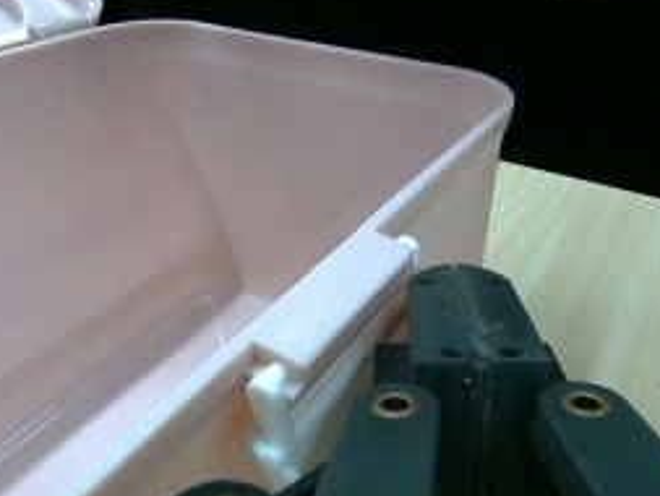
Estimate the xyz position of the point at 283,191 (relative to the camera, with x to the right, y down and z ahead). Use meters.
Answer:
(-0.019, -0.023, 0.245)

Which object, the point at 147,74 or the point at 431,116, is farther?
the point at 147,74

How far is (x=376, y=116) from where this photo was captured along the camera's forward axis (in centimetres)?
19.5

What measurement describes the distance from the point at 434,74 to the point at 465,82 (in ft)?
0.036

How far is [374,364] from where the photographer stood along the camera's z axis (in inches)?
3.46

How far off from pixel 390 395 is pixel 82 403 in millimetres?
208

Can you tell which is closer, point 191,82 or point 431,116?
point 431,116

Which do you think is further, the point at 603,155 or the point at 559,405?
the point at 603,155

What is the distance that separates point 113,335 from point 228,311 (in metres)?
0.052

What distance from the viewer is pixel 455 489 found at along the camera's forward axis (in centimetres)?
7.6

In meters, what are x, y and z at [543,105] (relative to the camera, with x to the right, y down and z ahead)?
(0.321, -0.214, 0.823)

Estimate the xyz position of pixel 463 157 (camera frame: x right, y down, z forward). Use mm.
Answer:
(30, -20, 124)

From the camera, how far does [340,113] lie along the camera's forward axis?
20.5 cm

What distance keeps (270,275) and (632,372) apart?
17.4 cm

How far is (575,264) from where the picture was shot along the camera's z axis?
297 millimetres

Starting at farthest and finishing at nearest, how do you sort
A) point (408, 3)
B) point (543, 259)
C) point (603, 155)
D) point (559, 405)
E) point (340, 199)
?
1. point (408, 3)
2. point (603, 155)
3. point (543, 259)
4. point (340, 199)
5. point (559, 405)

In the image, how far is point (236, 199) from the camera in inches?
10.49

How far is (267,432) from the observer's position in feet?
0.252

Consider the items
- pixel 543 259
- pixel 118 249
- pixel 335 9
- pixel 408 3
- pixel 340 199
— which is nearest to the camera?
pixel 340 199

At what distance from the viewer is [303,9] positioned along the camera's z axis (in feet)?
3.557

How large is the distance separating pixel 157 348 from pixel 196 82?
0.118m

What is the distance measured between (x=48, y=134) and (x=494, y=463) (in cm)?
19.9

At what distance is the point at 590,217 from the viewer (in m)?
0.337
